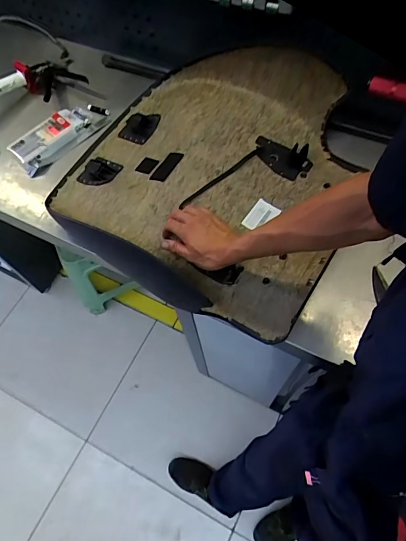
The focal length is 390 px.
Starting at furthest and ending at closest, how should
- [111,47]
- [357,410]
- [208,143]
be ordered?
[111,47], [208,143], [357,410]

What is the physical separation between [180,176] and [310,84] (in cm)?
31.9

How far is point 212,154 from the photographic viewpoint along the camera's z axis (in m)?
0.825

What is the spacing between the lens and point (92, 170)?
0.852 m

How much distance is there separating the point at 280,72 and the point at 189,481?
1220 mm

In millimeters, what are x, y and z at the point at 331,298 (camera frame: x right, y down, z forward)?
(229, 50, 700)

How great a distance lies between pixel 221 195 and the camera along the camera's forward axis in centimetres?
79.5

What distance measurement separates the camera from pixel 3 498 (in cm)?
137.9

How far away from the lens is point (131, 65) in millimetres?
1026

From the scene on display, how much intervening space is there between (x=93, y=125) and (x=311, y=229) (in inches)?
27.25

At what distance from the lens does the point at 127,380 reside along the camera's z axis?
1.516 meters

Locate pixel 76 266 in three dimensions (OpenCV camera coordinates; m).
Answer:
(-0.447, -0.015, 1.380)

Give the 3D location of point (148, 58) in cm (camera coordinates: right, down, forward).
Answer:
(-14.2, -54.8, 101.2)

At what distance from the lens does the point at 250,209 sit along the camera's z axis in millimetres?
769

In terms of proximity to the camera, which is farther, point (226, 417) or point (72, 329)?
point (72, 329)

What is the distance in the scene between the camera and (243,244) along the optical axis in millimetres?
608

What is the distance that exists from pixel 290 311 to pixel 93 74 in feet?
2.629

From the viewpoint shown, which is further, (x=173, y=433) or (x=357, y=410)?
(x=173, y=433)

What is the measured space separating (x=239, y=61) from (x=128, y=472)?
1.299 meters

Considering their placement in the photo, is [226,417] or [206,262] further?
[226,417]

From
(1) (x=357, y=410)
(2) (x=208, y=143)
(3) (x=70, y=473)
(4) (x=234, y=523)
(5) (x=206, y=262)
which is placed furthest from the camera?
(3) (x=70, y=473)

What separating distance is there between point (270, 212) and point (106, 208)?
326 millimetres

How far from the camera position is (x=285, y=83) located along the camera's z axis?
83.7 cm
